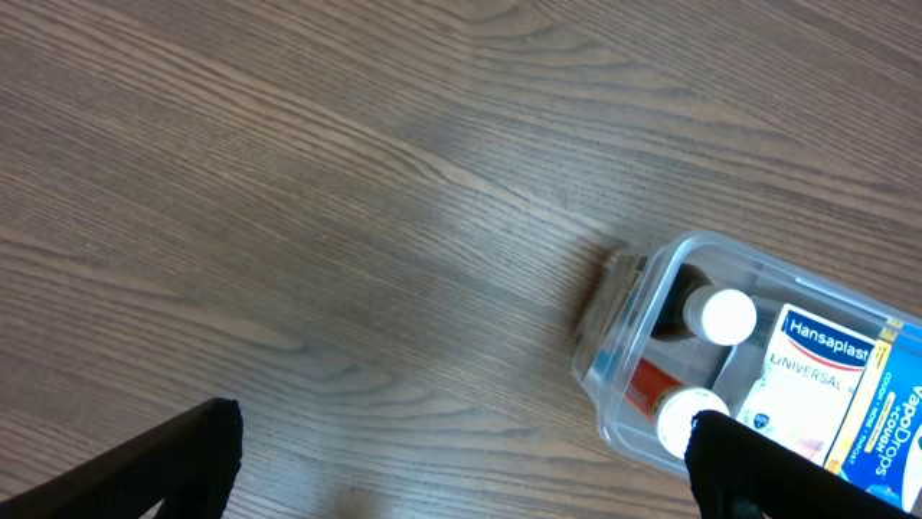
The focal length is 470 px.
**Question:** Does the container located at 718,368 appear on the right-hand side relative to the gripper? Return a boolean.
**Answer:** True

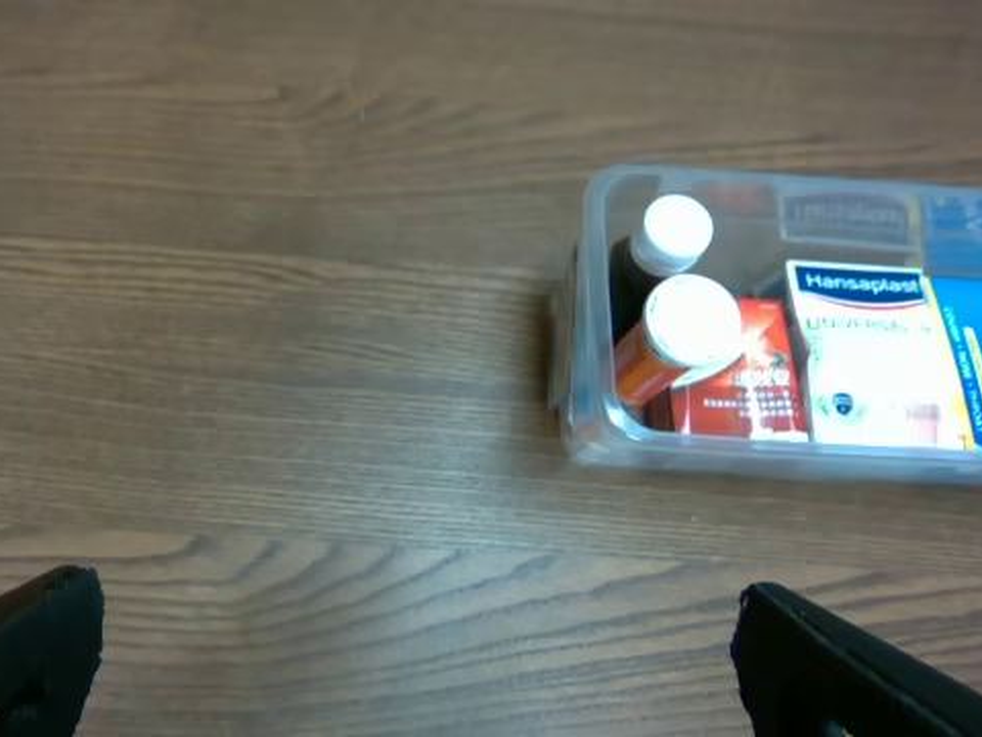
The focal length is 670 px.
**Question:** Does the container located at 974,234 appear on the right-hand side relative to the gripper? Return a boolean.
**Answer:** True

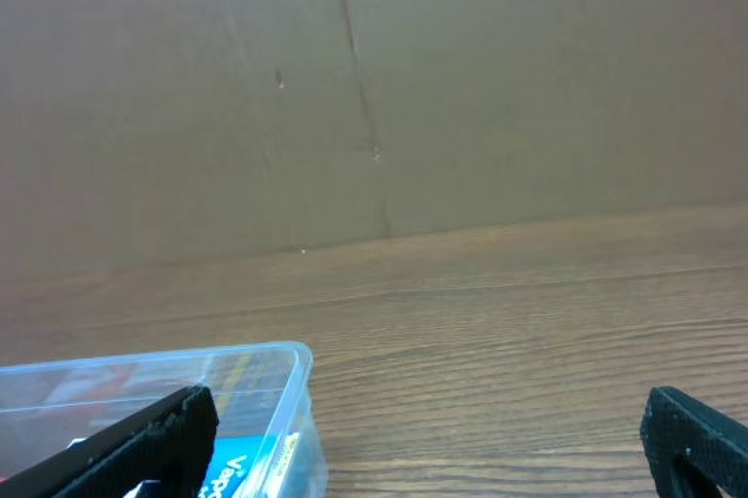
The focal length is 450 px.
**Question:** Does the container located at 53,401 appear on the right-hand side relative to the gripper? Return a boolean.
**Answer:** False

